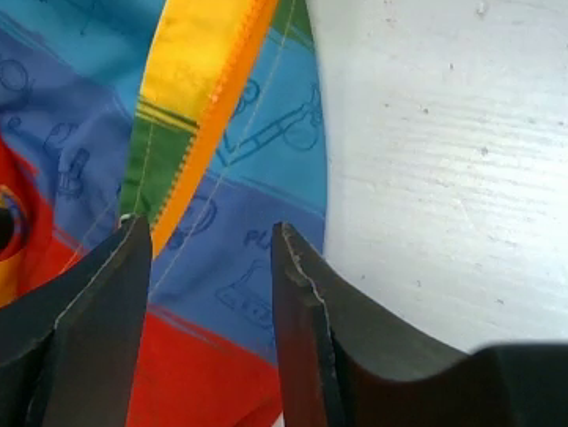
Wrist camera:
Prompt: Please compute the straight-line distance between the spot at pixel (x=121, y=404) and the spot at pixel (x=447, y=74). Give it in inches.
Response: about 6.2 inches

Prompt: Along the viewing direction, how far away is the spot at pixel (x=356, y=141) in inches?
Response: about 8.9 inches

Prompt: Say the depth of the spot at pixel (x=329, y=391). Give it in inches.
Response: about 2.9 inches

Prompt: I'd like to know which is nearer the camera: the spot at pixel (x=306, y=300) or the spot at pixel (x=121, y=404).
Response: the spot at pixel (x=306, y=300)

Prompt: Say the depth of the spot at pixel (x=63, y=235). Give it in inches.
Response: about 9.1 inches

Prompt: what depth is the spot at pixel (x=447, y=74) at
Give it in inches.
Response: about 8.5 inches

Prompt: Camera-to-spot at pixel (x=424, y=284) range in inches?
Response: about 8.5 inches

